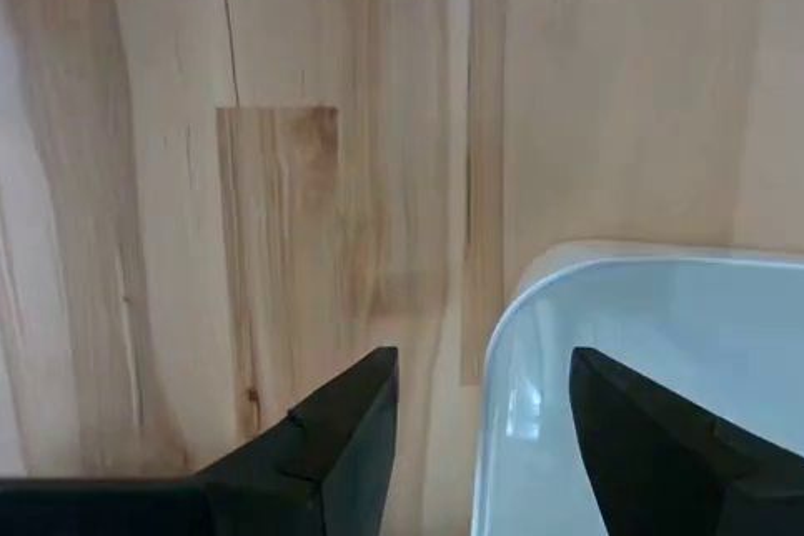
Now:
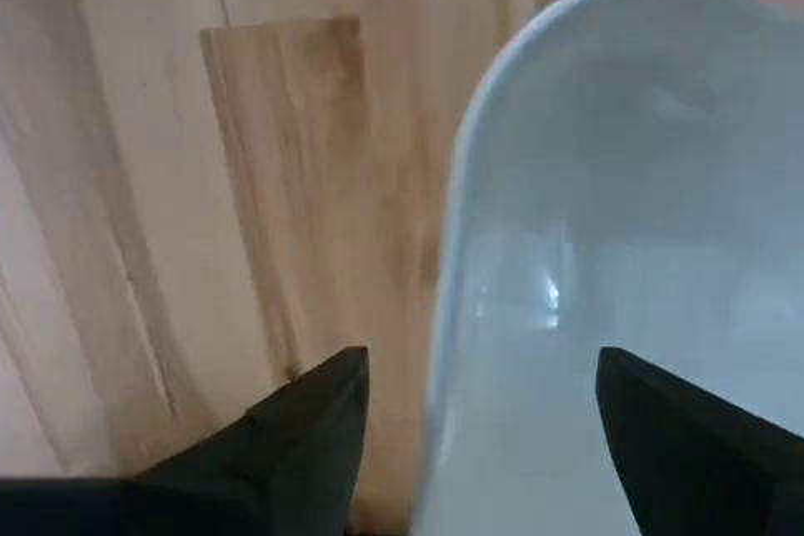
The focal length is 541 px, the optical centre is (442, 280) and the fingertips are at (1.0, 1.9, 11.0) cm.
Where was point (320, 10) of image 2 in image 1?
[308, 101]
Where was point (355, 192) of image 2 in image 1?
[321, 239]
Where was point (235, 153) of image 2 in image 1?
[230, 202]
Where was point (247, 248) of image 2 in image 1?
[228, 281]
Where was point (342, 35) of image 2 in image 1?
[322, 119]
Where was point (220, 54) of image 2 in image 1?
[229, 126]
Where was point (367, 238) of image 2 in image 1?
[327, 280]
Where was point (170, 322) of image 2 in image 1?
[153, 347]
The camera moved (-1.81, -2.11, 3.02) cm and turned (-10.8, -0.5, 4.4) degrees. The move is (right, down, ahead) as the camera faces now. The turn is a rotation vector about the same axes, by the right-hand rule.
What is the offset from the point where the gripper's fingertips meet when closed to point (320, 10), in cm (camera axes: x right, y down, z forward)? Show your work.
Same point in image 1: (308, 101)
Lens distortion: small
Without the rotation = (308, 101) rotated by (10.8, 0.5, -4.4) degrees = (283, -8)
Parallax in x = 283 - 320 = -37 px
Pixels from centre = 283 - 442 = -159 px
Depth = (focal length * move right - pixels from centre * move ahead) / parallax = (541 * (-1.81) - (-159) * 3.02) / (-37) = (-979.21 - (-480.18)) / (-37) = -499.03 / (-37) = 13.5 cm
Right of the camera = (x - centre x) * depth / focal length = (320 - 442) * 13.5 / 541 = -3.0 cm
Down from the camera = (y - centre y) * depth / focal length = (10 - 280) * 13.5 / 541 = -6.7 cm
Offset = (right, down, depth) - fingertips = (-3.0, -6.7, 13.5) - (1.0, 1.9, 11.0) = (-4.0, -8.6, 2.5) cm
Between the fingers? no
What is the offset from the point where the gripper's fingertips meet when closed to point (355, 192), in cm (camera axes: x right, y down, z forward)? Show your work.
Same point in image 1: (321, 239)
Lens distortion: small
Without the rotation = (321, 239) rotated by (10.8, 0.5, -4.4) degrees = (315, 144)
Parallax in y = 144 - 192 = -48 px
Pixels from centre = 144 - 280 = -136 px
Depth = (focal length * move down - pixels from centre * move ahead) / parallax = (541 * (-2.11) - (-136) * 3.02) / (-48) = (-1141.51 - (-410.72)) / (-48) = -730.79 / (-48) = 15.2 cm
Right of the camera = (x - centre x) * depth / focal length = (355 - 442) * 15.2 / 541 = -2.4 cm
Down from the camera = (y - centre y) * depth / focal length = (192 - 280) * 15.2 / 541 = -2.5 cm
Offset = (right, down, depth) - fingertips = (-2.4, -2.5, 15.2) - (1.0, 1.9, 11.0) = (-3.4, -4.4, 4.2) cm
Between the fingers? no
